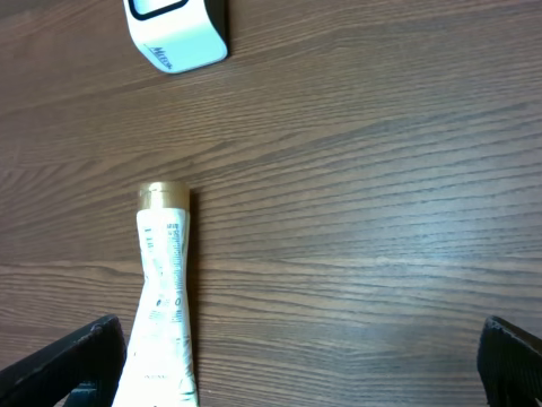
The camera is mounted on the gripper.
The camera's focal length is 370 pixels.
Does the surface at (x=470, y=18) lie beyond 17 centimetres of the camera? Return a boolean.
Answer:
True
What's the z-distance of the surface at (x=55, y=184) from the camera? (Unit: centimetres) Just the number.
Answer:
46.9
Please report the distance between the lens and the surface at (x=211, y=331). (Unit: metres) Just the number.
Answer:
0.345
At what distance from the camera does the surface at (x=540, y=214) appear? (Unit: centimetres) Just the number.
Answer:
25.5
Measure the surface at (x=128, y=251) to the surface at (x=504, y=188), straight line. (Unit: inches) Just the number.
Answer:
14.3
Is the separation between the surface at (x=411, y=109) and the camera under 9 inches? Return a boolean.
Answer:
False
